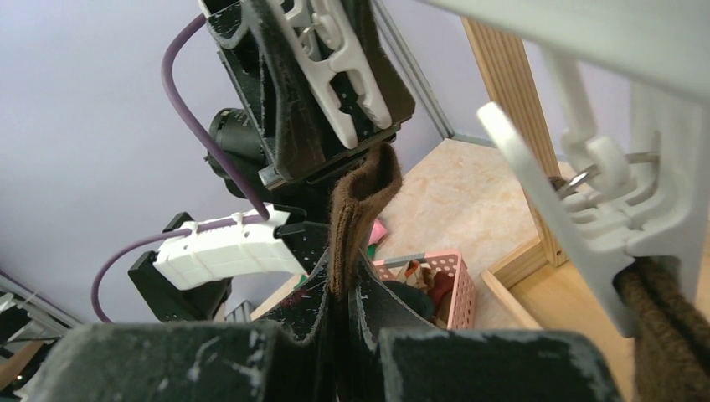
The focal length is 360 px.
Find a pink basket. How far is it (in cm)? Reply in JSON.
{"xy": [445, 261], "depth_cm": 57.1}
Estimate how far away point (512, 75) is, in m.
0.382
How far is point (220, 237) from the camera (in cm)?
34.9
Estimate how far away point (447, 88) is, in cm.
90.1
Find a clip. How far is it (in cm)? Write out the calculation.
Position in the image: (329, 23)
Opposite edges: (306, 76), (362, 49)
Apparent span = √((362 − 306)² + (76 − 49)²) = 62 px
True span ≈ 1.8 cm
Depth = focal length × true span ÷ apparent span = 360 × 1.8 ÷ 62 = 10.5 cm
